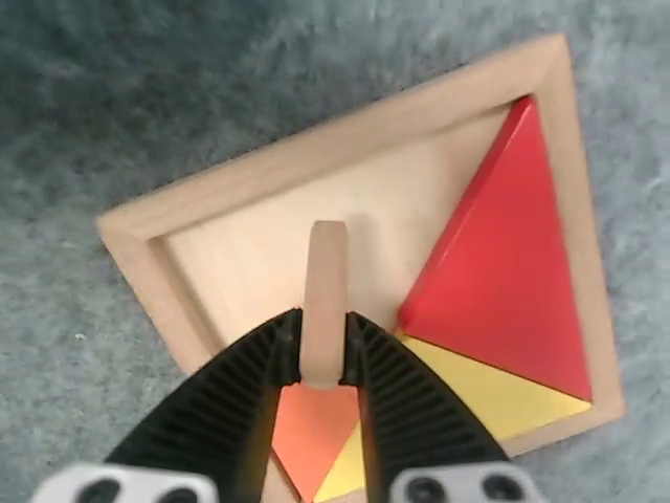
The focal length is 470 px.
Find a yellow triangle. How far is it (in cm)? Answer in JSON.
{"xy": [513, 406], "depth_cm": 14.9}
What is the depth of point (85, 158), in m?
0.12
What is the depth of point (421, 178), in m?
0.12
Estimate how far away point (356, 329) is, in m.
0.11
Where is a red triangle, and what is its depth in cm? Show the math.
Pixel: (489, 299)
Edge pixels: (420, 273), (563, 247)
Span in pixels = sqrt((563 - 420)**2 + (273 - 247)**2) = 145 px
True span ~ 4.0 cm
Distance from the camera = focal length * true span / span in pixels = 470 * 4.0 / 145 = 13.0 cm
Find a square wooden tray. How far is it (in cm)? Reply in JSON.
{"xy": [207, 248], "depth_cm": 12.6}
